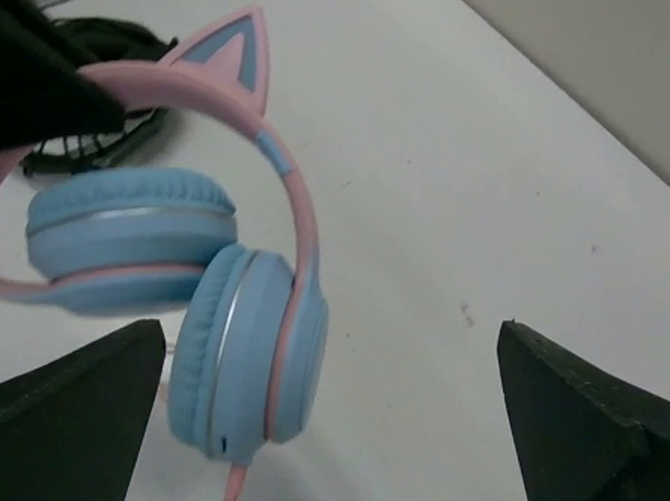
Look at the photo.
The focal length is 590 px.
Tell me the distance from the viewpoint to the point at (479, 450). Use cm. 48.6 cm
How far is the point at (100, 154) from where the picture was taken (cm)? 53.6 cm
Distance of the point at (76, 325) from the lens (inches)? 19.4 in
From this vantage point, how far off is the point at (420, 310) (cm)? 54.2 cm
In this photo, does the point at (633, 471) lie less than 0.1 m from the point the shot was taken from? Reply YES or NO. YES
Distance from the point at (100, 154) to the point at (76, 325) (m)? 0.155 m
